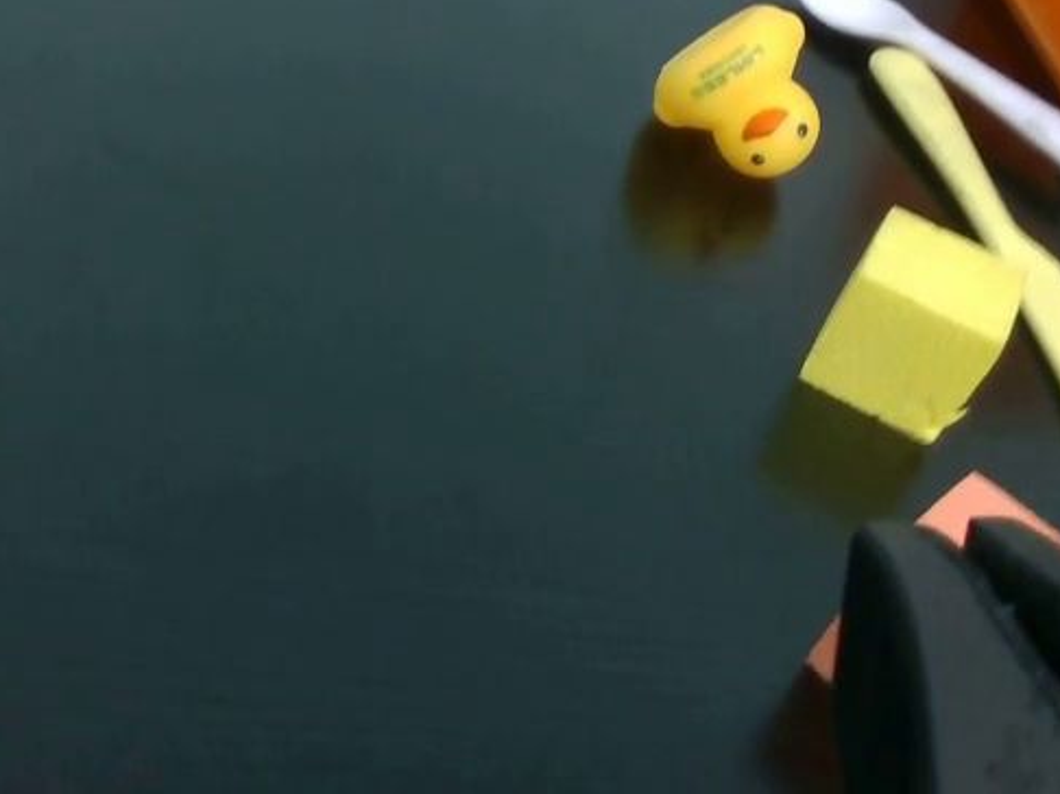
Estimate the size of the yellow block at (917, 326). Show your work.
Actual size ≈ 4.9 cm
Opposite edges: (873, 414), (963, 238)
Apparent size = √((963 − 873)² + (414 − 238)²) = 198 px
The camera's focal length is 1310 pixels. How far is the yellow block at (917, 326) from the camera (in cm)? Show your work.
Distance = focal length × actual size ÷ apparent size = 1310 × 4.9 ÷ 198 = 32.4 cm
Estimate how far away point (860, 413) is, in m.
0.322
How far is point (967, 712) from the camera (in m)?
0.080
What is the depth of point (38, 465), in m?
0.258
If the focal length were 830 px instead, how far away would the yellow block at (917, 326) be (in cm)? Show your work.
Distance = focal length × actual size ÷ apparent size = 830 × 4.9 ÷ 198 = 20.5 cm
